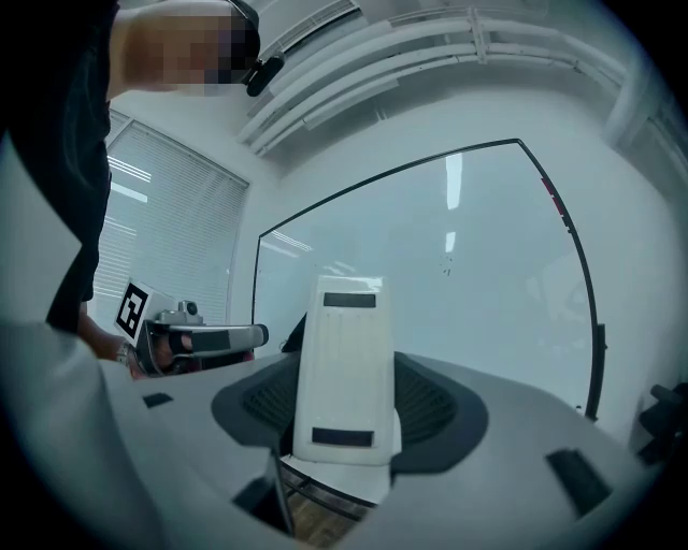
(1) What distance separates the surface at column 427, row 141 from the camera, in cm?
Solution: The camera is 76.0 cm from the surface at column 427, row 141.
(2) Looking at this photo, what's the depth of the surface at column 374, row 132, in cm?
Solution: I'd say 98.4 cm.
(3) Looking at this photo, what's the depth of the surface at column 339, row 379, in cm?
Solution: Estimated at 7.9 cm.
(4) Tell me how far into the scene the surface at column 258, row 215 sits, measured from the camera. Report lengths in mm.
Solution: Around 1244 mm.
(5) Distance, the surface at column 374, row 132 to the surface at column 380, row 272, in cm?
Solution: Roughly 119.3 cm.
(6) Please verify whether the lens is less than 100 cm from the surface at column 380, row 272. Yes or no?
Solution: Yes
